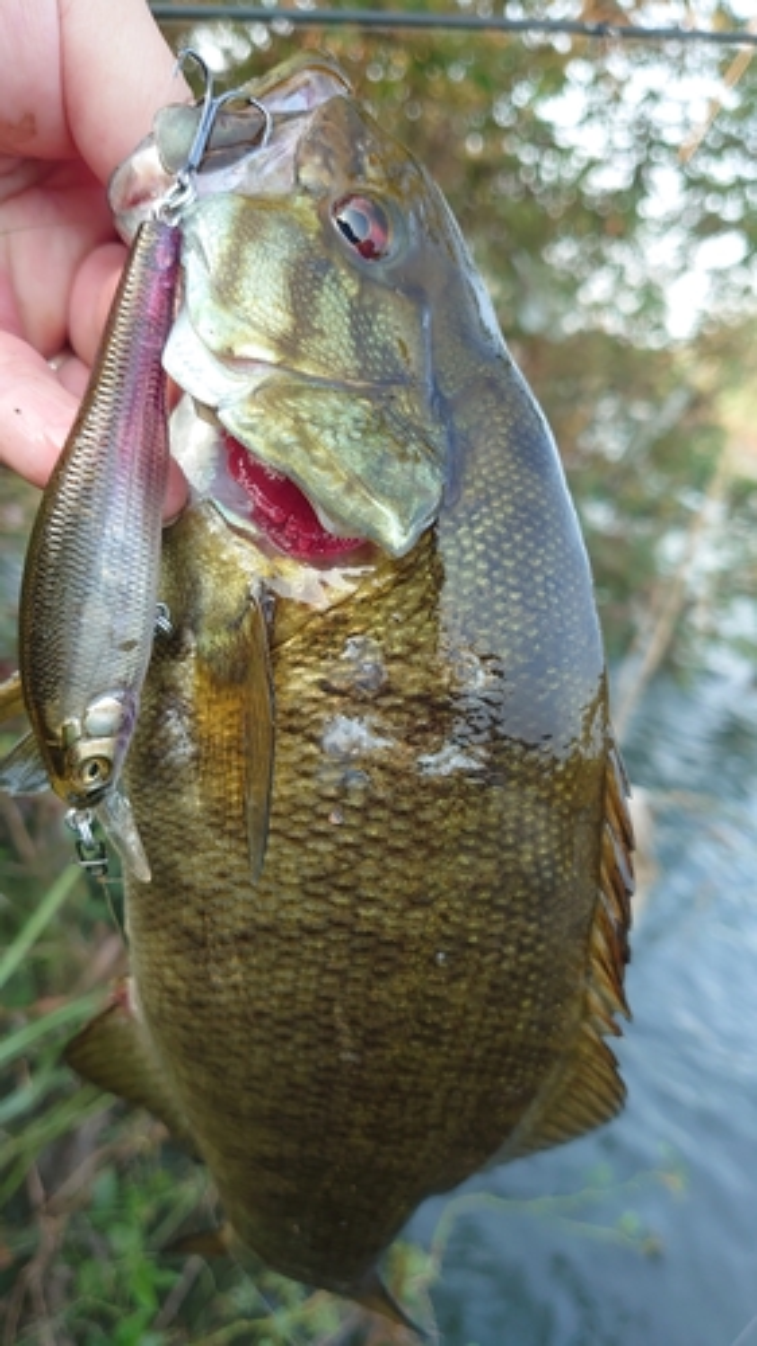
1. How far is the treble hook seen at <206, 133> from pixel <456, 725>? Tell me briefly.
Approximately 10.6 centimeters.
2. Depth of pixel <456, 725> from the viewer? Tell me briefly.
Approximately 23.8 centimeters.
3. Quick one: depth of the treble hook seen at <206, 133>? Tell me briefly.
Close to 21.7 centimeters.
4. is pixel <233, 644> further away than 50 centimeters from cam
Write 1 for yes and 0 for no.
0
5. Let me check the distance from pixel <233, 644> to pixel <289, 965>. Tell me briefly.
They're about 6.2 centimeters apart.
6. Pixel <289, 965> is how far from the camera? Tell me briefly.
The camera is 25.2 centimeters from pixel <289, 965>.
